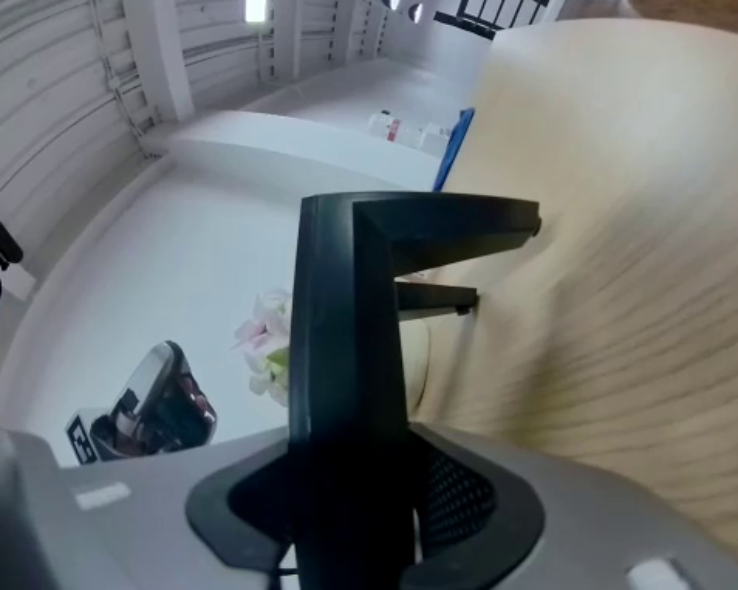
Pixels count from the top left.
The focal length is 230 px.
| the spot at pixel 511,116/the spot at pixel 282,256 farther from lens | The spot at pixel 282,256 |
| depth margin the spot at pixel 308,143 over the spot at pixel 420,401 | 1.02 m |
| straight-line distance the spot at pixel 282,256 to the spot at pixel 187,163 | 1.20 m |
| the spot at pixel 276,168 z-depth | 1.24 m |
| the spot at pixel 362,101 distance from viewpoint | 2.44 m |
